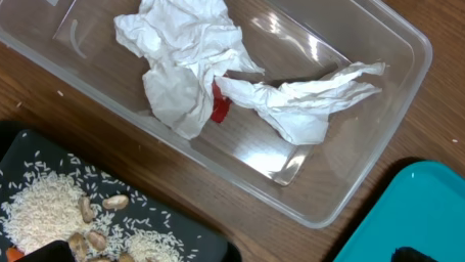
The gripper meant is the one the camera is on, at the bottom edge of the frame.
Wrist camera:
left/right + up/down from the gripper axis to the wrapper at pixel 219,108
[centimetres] 1.4 centimetres left, then 3.9 centimetres down
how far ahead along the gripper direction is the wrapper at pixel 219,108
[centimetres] 23.0 centimetres
